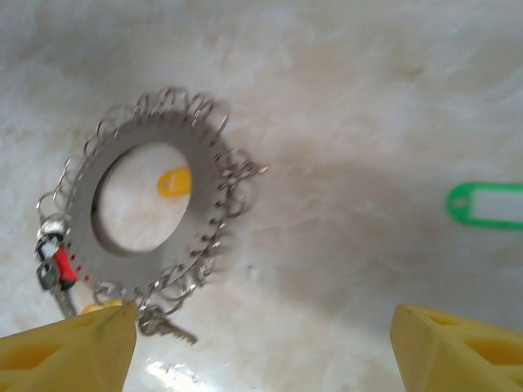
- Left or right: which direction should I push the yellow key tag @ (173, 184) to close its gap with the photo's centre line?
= right
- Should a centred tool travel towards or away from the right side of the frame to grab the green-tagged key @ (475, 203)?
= towards
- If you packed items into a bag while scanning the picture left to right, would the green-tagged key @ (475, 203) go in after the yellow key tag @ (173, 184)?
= yes
